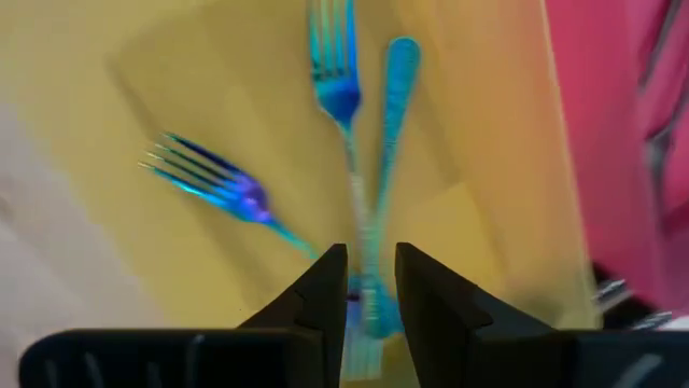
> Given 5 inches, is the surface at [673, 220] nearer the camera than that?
no
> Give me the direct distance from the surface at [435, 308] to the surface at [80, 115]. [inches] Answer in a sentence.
The estimated distance from the surface at [80, 115] to the surface at [435, 308] is 7.2 inches.
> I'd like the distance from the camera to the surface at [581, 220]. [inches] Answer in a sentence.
The z-distance from the camera to the surface at [581, 220] is 9.1 inches.
